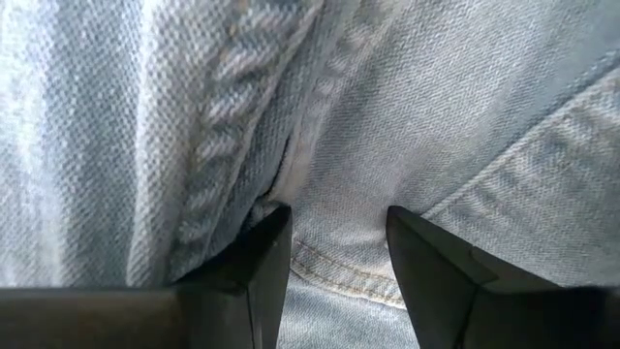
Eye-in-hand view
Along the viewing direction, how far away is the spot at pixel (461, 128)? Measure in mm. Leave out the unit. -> 92
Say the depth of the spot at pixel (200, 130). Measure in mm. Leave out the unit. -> 61
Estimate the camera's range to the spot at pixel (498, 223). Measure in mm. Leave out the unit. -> 107
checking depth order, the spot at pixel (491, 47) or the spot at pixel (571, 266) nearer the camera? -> spot at pixel (491, 47)
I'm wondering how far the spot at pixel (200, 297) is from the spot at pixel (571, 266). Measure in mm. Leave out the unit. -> 130
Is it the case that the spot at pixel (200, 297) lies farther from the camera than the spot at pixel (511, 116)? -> No
